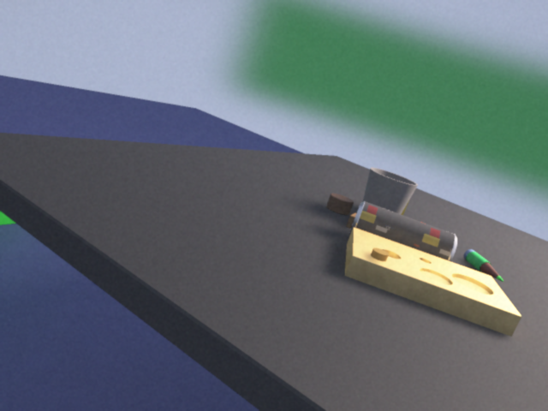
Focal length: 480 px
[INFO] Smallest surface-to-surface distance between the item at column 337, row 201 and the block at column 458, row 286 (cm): 14.7
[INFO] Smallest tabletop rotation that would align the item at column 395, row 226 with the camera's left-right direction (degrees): 14
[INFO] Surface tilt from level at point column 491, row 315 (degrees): 90
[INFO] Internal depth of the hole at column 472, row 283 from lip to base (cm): 0.5
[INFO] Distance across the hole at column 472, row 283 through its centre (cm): 4.8
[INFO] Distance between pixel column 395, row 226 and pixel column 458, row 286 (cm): 12.9
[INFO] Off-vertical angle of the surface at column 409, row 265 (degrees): 90
